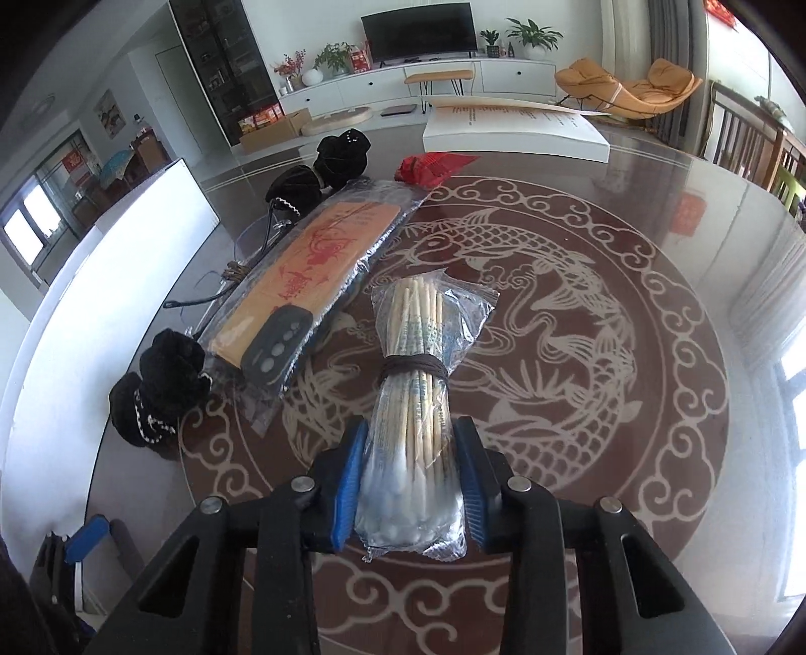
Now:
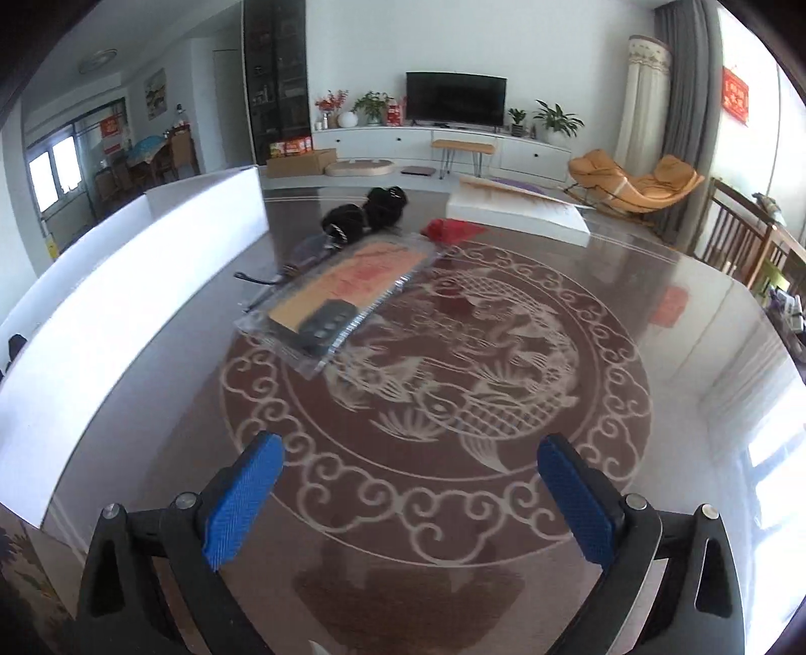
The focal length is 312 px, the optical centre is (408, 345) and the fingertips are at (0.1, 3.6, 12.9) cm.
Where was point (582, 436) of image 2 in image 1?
[648, 464]
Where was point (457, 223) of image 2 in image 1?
[439, 156]
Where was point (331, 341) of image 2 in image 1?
[281, 374]
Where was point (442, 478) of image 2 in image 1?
[453, 565]
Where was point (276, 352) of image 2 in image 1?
[227, 396]
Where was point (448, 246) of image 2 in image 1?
[430, 188]
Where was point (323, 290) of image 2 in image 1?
[269, 295]
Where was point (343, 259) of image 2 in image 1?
[294, 240]
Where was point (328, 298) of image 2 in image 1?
[275, 306]
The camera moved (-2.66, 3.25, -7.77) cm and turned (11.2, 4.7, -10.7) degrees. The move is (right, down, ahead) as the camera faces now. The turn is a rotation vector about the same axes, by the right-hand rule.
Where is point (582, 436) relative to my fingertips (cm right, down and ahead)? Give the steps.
In image 1: (648, 464)
Lens distortion: too large to triangulate
Depth by eye ≈ 17.2 cm
Right of the camera ≈ 11.2 cm
Down from the camera ≈ 5.8 cm
Offset = (right, down, depth) − fingertips = (11.2, 5.8, 17.2) − (0.1, 3.6, 12.9) = (11.1, 2.2, 4.3) cm
If I closed now, would that point be between the fingertips? no
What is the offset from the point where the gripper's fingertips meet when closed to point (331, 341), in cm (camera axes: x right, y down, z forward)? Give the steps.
In image 1: (281, 374)
Lens distortion: small
With the camera's turn undone = (281, 374) rotated by (-11.2, -4.7, 10.7) degrees = (236, 411)
Parallax in x = 236 − 331 = -95 px
Pixels from centre = 236 − 408 = -172 px
Depth = (focal length × move right − pixels from centre × move ahead) / parallax = (312 × (-2.66) − (-172) × (-7.77)) / (-95) = (-829.92 − 1336.44) / (-95) = -2166.36 / (-95) = 22.8 cm
Right of the camera ≈ -5.8 cm
Down from the camera ≈ -0.3 cm
Offset = (right, down, depth) − fingertips = (-5.8, -0.3, 22.8) − (0.1, 3.6, 12.9) = (-5.9, -3.9, 9.9) cm
If I closed now, would that point be between the fingertips? no
